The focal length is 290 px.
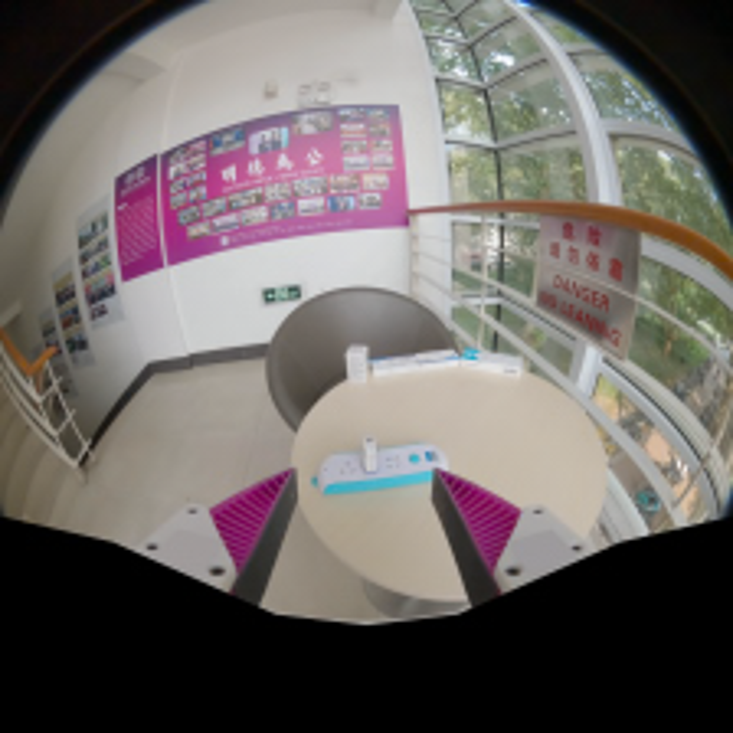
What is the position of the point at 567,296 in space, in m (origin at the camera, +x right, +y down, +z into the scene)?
(0.571, -0.197, 0.648)

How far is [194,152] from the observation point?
5.184 feet

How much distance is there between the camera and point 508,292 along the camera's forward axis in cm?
98.4

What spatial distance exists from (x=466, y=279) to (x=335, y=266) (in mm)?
1306

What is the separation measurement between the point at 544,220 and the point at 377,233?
175.0 centimetres

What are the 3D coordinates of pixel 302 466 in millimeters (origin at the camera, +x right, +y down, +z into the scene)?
(-106, 167, 445)

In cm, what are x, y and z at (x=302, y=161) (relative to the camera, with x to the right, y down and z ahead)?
(-51.7, -163.8, 183.3)

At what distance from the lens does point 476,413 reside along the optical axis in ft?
1.740

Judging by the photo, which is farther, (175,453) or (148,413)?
(148,413)

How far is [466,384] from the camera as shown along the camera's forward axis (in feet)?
2.048

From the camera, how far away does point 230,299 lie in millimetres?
2323

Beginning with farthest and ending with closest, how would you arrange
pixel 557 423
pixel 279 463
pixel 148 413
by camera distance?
pixel 148 413 → pixel 279 463 → pixel 557 423

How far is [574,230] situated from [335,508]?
2.766 ft

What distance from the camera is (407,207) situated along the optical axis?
83.95 inches

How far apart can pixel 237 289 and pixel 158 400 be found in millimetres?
1230

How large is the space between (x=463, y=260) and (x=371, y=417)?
2.370 m

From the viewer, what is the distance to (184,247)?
2008 mm

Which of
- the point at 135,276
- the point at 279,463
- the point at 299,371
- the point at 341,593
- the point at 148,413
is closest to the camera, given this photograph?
the point at 341,593

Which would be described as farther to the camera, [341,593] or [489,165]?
[489,165]

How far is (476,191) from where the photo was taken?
219.5 cm

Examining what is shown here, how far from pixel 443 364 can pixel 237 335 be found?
2293mm

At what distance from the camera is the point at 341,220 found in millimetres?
2131

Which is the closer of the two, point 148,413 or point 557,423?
point 557,423
